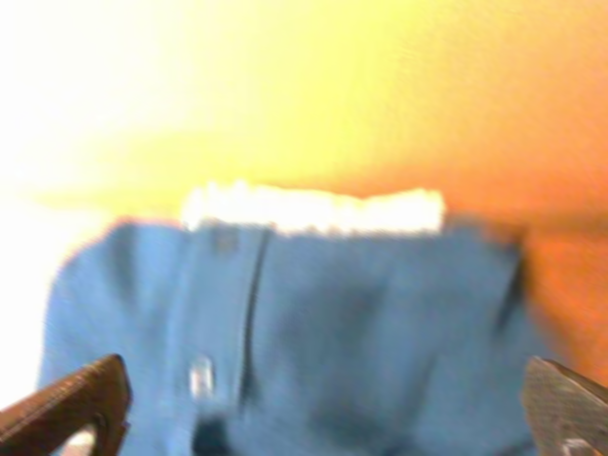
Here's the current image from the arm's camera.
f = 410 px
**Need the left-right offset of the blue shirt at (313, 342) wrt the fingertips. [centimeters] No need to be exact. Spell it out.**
left: one centimetre

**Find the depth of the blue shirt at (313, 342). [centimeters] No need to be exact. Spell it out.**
eighteen centimetres

